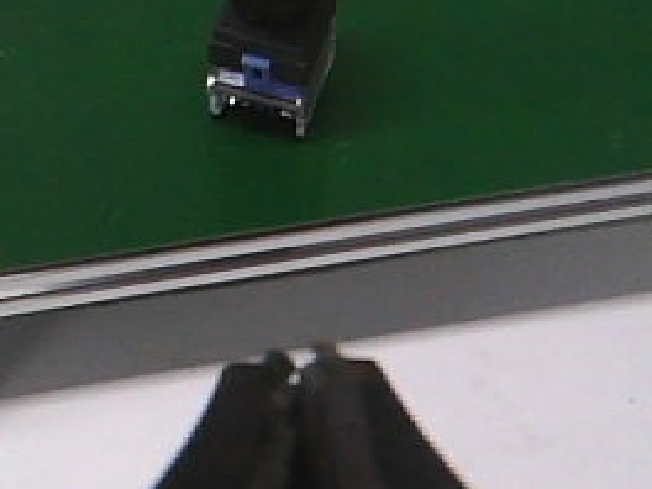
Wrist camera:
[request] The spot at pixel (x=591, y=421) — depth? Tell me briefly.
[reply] About 15.1 inches from the camera.
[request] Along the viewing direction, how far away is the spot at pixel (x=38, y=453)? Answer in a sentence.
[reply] I'd estimate 14.5 inches.
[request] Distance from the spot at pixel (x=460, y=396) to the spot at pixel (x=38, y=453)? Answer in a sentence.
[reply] That's roughly 5.2 inches.
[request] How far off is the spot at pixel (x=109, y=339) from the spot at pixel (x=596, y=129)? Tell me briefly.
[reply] 6.5 inches or so.
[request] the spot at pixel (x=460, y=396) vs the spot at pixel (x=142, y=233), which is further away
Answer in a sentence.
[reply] I think the spot at pixel (x=460, y=396).
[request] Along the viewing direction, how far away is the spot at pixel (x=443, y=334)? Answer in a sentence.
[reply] It's 15.7 inches away.
